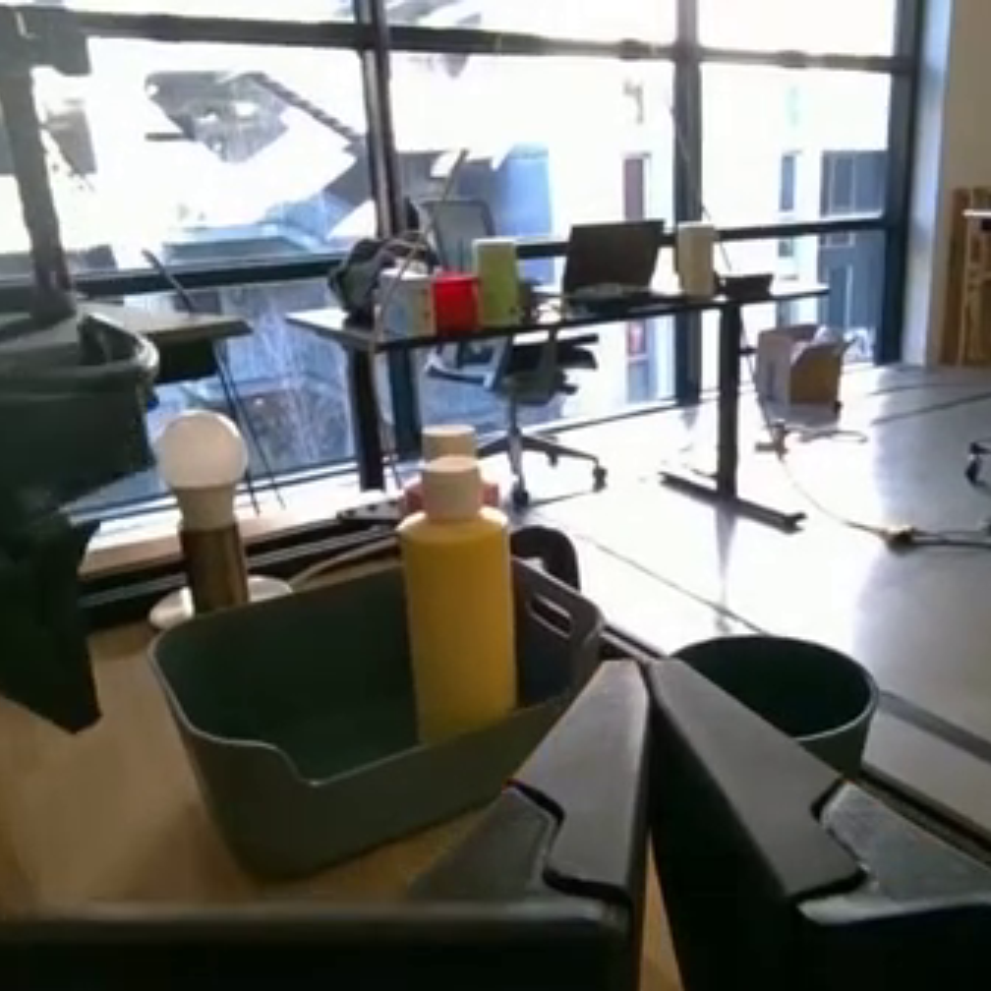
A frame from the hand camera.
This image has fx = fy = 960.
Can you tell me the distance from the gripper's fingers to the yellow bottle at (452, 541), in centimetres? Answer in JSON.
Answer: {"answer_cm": 32.0}
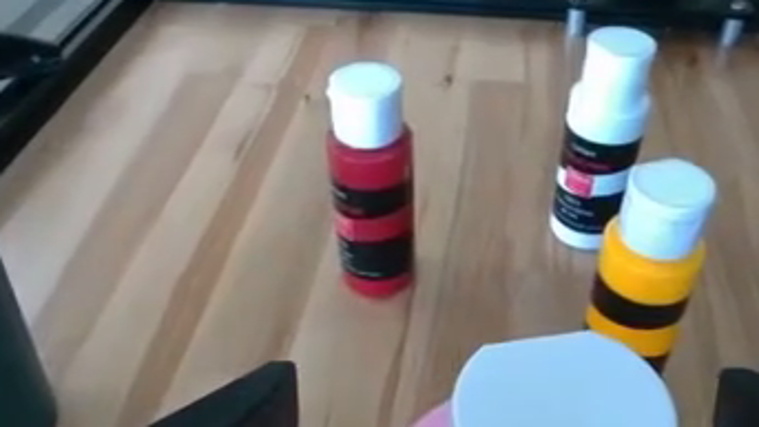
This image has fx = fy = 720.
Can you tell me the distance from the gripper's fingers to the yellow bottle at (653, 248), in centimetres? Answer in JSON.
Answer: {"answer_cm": 13.1}
